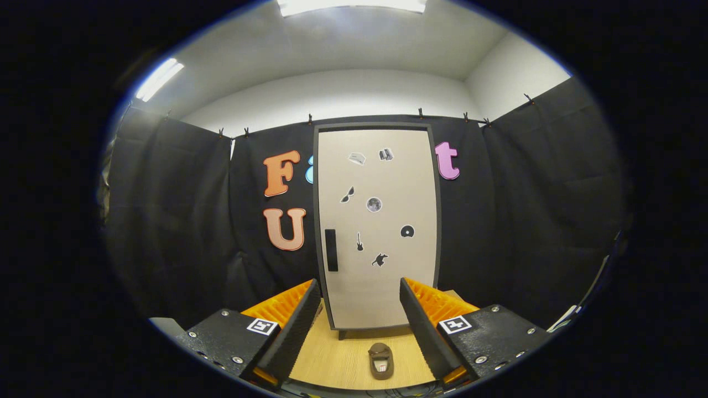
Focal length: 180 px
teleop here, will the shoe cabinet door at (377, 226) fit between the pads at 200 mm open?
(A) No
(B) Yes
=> (A) No
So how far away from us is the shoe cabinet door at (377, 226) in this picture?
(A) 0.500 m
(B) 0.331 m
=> (A) 0.500 m
